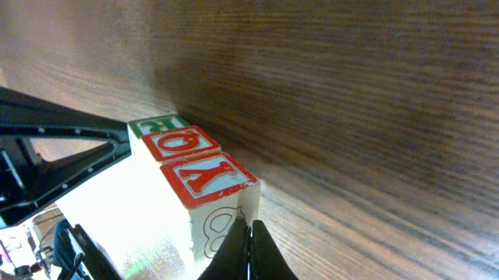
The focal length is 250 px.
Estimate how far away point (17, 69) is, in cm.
50.0
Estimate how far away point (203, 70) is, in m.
0.13
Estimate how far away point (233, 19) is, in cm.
11.3
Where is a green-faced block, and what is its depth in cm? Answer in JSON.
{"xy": [150, 125], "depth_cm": 14.0}
